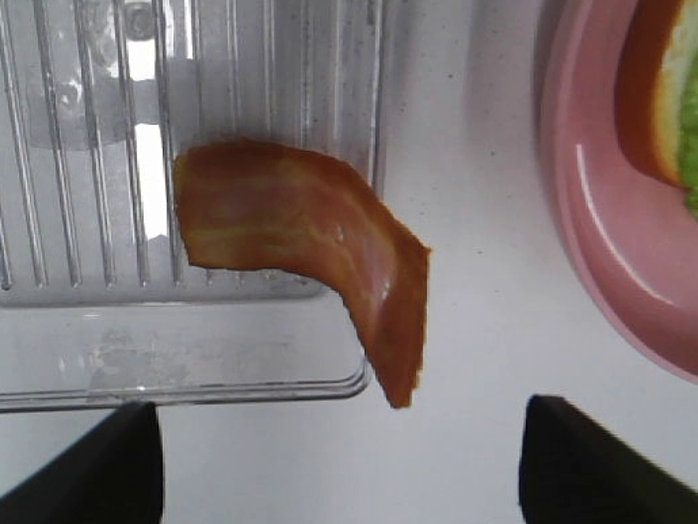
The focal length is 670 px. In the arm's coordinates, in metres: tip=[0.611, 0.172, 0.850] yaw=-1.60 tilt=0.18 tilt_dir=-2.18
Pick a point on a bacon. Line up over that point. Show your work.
Bacon: pixel (259, 205)
Going straight down, the gripper lands at: (283, 213)
Offset right in the image ~ -0.008 m
Offset up in the image ~ 0.003 m
Image right, in the arm's axes = (cos(yaw), sin(yaw)) = (cos(-1.60), sin(-1.60)) = (-0.029, -1.000)
Image up, in the arm's axes = (-sin(yaw), cos(yaw)) = (1.000, -0.029)
Move = offset right * image right + offset up * image up = -0.008 * (-0.029, -1.000) + 0.003 * (1.000, -0.029) = (0.003, 0.008) m
Goal = tip + move = (0.611, 0.172) + (0.003, 0.008) = (0.614, 0.180) m
Length of the move = sqrt(0.003**2 + 0.008**2) = 0.009 m
Lined up before moving (within 0.02 m)? 0.009 < 0.02, so yes
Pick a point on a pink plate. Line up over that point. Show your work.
Pink plate: pixel (693, 306)
Going straight down, the gripper lands at: (283, 213)
Offset right in the image ~ 0.153 m
Offset up in the image ~ -0.039 m
Image right, in the arm's axes = (cos(yaw), sin(yaw)) = (cos(-1.60), sin(-1.60)) = (-0.029, -1.000)
Image up, in the arm's axes = (-sin(yaw), cos(yaw)) = (1.000, -0.029)
Move = offset right * image right + offset up * image up = 0.153 * (-0.029, -1.000) + (-0.039) * (1.000, -0.029) = (-0.043, -0.152) m
Goal = tip + move = (0.611, 0.172) + (-0.043, -0.152) = (0.568, 0.020) m
Length of the move = sqrt((-0.043)**2 + (-0.152)**2) = 0.158 m
Lined up before moving (within 0.02 m)? 0.158 >= 0.02, so no
